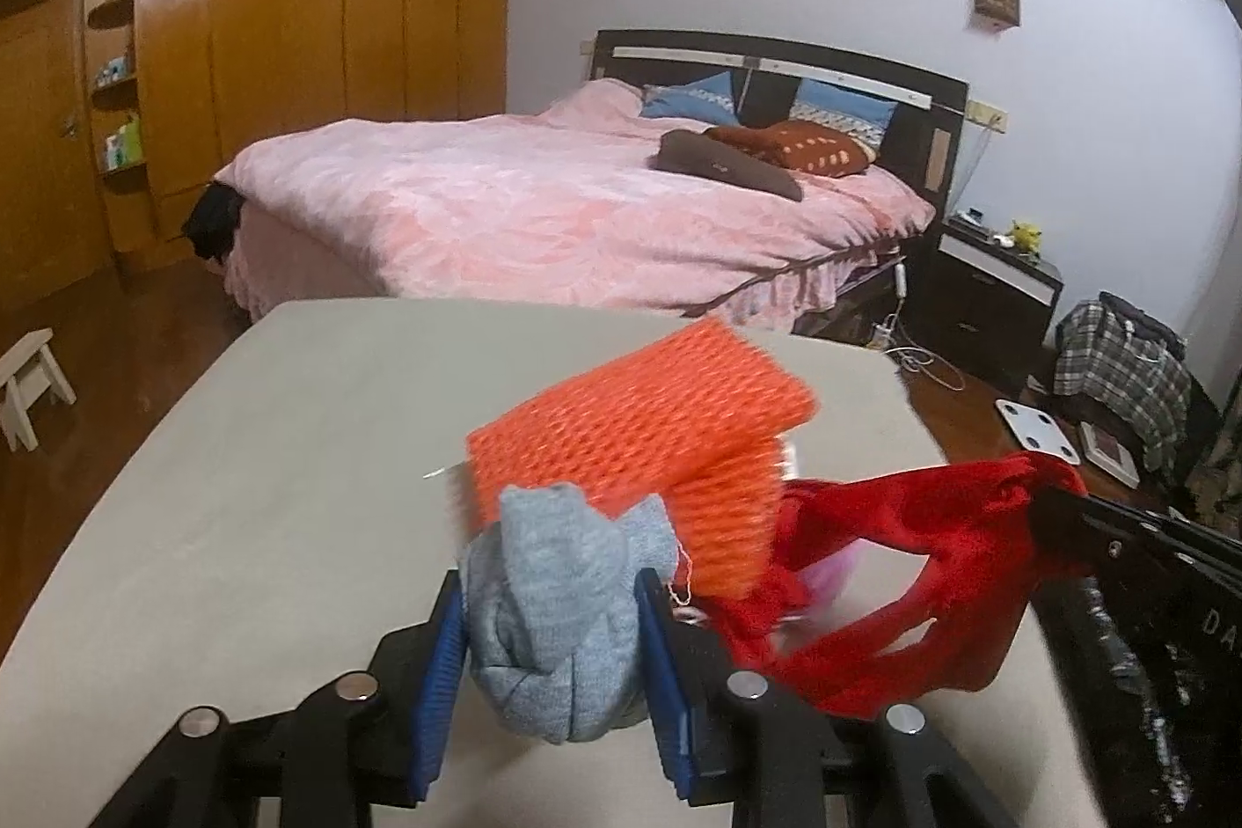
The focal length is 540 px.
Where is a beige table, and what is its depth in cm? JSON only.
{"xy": [242, 532], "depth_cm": 24.7}
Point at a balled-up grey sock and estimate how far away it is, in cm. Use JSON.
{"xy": [550, 627], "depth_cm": 9.2}
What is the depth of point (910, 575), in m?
0.234
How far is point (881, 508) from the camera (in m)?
0.173
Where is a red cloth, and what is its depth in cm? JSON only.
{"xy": [978, 579], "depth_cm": 13.4}
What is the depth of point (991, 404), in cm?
130.2
